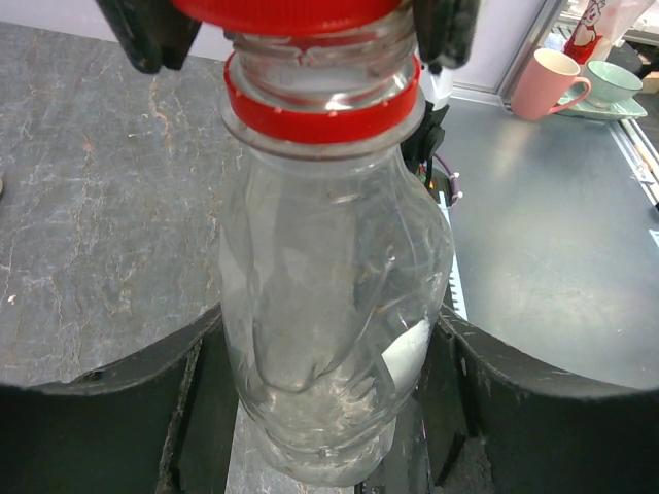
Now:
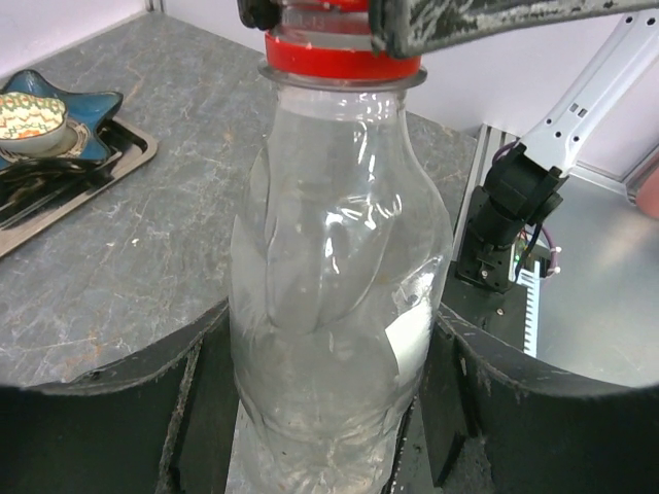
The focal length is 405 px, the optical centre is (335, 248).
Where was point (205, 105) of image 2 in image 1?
[48, 117]
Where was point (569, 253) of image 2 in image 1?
[467, 176]
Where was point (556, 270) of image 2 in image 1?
[459, 195]
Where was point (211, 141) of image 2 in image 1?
[69, 157]
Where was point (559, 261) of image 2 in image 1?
[460, 186]
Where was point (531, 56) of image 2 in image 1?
out of view
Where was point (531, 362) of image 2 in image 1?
on the gripper
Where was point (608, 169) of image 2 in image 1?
[481, 83]
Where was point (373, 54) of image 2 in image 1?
moved
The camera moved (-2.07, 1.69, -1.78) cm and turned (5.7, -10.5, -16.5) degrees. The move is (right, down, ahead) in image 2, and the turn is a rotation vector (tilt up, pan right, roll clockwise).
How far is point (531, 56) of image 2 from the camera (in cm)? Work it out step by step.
Same point in image 1: out of view, so can't triangulate
Estimated depth ≈ 68.0 cm
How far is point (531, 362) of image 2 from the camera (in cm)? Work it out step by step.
Same point in image 1: it moves with the camera, so can't triangulate
Estimated depth ≈ 8.4 cm
